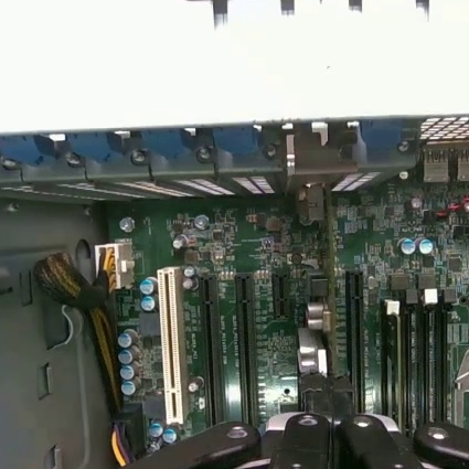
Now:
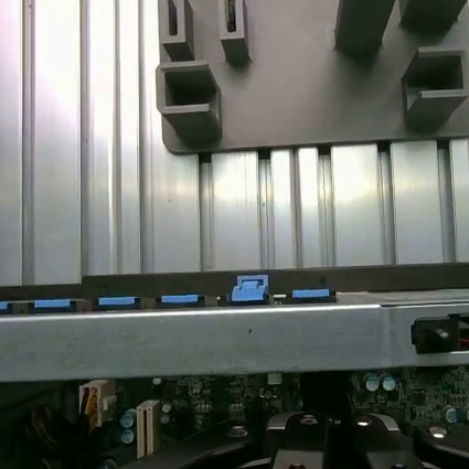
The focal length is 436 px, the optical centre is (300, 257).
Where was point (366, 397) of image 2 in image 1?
[401, 263]
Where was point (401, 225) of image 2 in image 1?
hidden
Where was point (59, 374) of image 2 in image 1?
[91, 123]
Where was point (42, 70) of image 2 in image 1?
out of view
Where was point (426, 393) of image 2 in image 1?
[463, 259]
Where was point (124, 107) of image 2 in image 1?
out of view
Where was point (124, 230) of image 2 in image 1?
hidden
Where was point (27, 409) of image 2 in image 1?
[42, 258]
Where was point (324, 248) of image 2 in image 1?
hidden
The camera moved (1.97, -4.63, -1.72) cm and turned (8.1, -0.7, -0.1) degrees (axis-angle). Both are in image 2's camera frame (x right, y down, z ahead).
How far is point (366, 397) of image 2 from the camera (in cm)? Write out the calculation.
Match in image 1: (401, 263)
Lens distortion: small
With the camera's turn undone = (401, 263) rotated by (-8.1, 0.7, 0.1) degrees = (408, 325)
Parallax in y = 325 − 397 = -72 px
Pixels from centre = 325 − 257 = 68 px
Depth = (focal length × move down − pixels from centre × move ahead) / parallax = (436 × (-4.63) − 68 × (-1.72)) / (-72) = (-2018.68 − (-116.96)) / (-72) = -1901.72 / (-72) = 26.4 cm
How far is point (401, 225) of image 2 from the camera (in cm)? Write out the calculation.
Match in image 1: hidden, so can't triangulate
Depth by eye ≈ 28.4 cm
